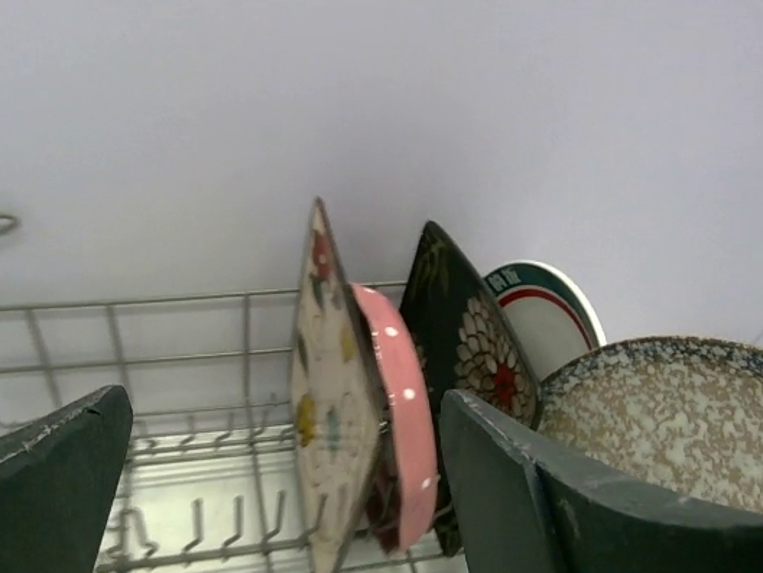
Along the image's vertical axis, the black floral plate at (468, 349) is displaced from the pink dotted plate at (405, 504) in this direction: up.
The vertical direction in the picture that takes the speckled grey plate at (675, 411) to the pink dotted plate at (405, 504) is down.
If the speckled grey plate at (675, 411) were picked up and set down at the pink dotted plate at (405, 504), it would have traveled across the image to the left.
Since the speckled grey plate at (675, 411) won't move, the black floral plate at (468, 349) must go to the right in the image to meet it.
